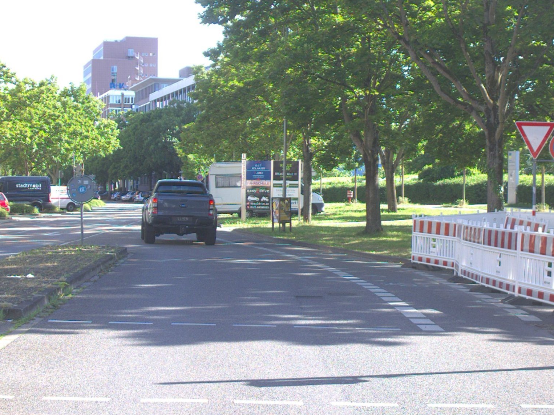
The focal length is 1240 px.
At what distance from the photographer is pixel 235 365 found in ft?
35.3

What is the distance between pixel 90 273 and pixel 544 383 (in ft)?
34.9

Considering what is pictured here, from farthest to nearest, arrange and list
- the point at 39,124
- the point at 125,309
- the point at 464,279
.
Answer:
the point at 39,124
the point at 464,279
the point at 125,309

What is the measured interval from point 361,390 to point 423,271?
1425cm

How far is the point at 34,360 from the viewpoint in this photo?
1070cm

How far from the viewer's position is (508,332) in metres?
13.8

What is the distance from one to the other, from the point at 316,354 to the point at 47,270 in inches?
321

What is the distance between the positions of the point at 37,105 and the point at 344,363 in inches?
2602

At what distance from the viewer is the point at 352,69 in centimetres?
3614

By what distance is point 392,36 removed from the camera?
1371 inches

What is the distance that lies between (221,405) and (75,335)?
4.32m

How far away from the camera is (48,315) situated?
14485 mm

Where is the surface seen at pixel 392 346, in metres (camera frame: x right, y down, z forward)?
(1.15, 1.38, 12.42)

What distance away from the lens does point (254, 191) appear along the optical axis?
190 ft

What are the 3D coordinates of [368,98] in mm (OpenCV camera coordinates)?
(2782, -3311, 37895)

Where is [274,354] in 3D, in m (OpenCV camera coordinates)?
(-0.03, 1.37, 11.68)

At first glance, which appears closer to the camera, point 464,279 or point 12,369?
point 12,369

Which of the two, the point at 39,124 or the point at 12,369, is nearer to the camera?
the point at 12,369

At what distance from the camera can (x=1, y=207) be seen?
6710 centimetres

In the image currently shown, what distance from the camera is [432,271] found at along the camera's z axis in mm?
23699

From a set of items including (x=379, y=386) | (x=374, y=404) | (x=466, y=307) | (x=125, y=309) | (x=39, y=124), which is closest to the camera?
(x=374, y=404)

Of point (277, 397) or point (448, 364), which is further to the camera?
point (448, 364)

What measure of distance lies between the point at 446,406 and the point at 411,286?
10895 millimetres
